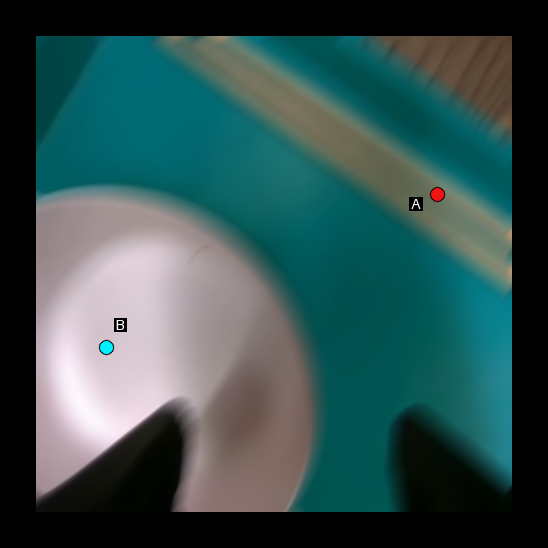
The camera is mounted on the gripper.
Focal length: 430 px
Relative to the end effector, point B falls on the left.
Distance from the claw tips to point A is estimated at 3.8 in.
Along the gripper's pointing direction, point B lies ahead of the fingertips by 2.7 in.
